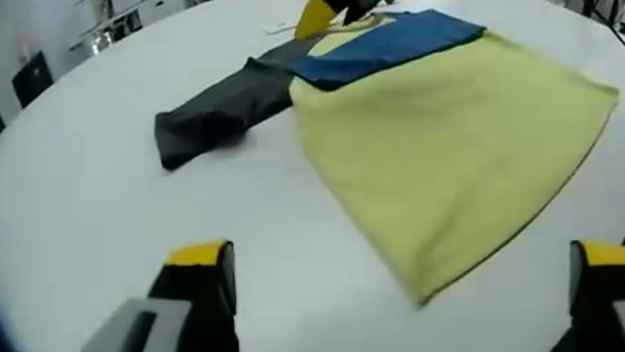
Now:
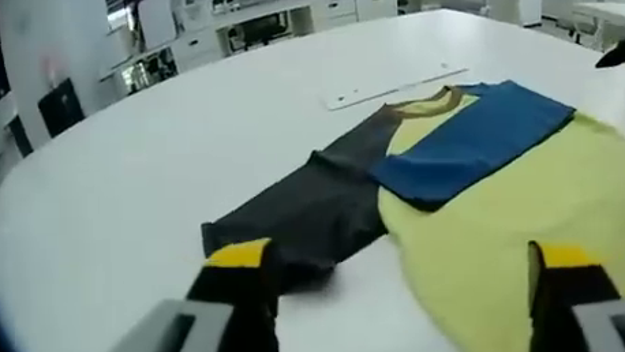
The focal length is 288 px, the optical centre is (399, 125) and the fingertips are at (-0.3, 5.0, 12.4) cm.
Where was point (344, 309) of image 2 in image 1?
[249, 155]
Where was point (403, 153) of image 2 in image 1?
[320, 55]
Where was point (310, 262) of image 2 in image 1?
[230, 114]
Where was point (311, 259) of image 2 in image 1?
[231, 112]
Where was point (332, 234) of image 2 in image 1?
[251, 103]
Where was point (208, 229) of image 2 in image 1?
[162, 118]
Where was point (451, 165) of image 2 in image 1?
[355, 61]
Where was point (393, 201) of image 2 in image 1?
[302, 84]
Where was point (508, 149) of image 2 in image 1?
[409, 52]
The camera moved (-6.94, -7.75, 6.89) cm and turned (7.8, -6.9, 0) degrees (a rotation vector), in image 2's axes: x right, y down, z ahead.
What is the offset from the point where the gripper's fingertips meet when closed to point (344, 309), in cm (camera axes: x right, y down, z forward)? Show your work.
In image 1: (249, 155)
Lens distortion: too large to triangulate
Depth by eye ≈ 18.5 cm
Right of the camera ≈ -4.2 cm
Down from the camera ≈ 14.0 cm
Offset = (right, down, depth) − fingertips = (-4.2, 14.0, 18.5) − (-0.3, 5.0, 12.4) = (-3.9, 9.0, 6.1) cm
Would closing now pinch that exact spot? no
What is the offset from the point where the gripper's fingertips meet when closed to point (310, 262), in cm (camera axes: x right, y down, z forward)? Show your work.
In image 1: (230, 114)
Lens distortion: too large to triangulate
Depth by eye ≈ 19.0 cm
Right of the camera ≈ -6.6 cm
Down from the camera ≈ 10.2 cm
Offset = (right, down, depth) − fingertips = (-6.6, 10.2, 19.0) − (-0.3, 5.0, 12.4) = (-6.3, 5.2, 6.6) cm
Would closing now pinch that exact spot? no
